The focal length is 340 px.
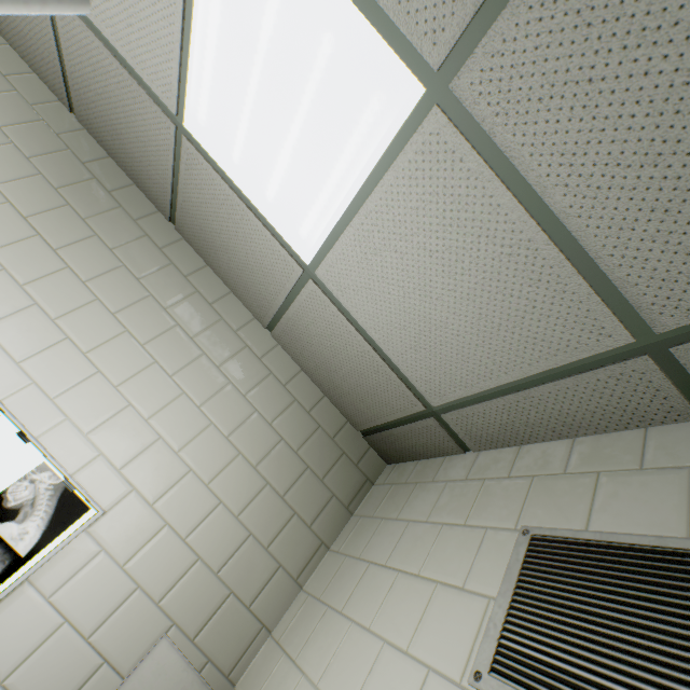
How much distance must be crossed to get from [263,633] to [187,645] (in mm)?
375

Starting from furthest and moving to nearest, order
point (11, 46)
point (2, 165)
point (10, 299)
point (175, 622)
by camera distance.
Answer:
point (11, 46) > point (2, 165) > point (10, 299) > point (175, 622)

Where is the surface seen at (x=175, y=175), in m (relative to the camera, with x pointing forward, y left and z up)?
(2.08, 1.02, 1.02)

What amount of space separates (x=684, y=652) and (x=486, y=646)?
1.53 ft

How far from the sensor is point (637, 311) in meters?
1.02

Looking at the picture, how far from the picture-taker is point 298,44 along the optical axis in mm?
1176

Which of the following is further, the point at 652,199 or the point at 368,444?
the point at 368,444

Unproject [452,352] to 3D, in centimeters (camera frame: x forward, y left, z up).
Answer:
(154, -48, -3)

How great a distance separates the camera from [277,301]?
7.11ft

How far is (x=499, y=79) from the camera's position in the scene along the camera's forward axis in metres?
0.91

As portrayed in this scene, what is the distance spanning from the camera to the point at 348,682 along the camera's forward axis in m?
1.23

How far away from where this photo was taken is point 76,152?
7.58ft

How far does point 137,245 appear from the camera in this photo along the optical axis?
2.27m

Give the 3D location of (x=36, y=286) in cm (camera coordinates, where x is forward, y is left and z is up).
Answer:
(193, 173, 33)

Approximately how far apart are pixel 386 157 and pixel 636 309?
932 millimetres

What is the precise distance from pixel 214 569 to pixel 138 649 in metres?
0.41

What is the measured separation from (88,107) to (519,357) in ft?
9.62

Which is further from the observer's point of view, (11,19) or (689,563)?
(11,19)

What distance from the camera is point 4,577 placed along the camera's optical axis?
1.42 meters

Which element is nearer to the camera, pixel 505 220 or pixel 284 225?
pixel 505 220

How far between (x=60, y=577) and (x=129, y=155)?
238 cm

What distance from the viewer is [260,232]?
188 centimetres

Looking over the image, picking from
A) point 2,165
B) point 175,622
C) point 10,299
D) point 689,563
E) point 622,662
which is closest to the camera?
point 622,662
